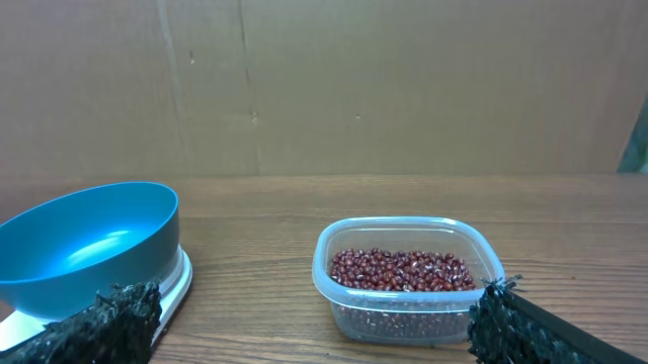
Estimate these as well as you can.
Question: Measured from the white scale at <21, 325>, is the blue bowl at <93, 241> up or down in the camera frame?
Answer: Up

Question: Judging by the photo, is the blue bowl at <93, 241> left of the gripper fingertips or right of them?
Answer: Left

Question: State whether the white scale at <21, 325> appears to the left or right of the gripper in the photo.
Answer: Left

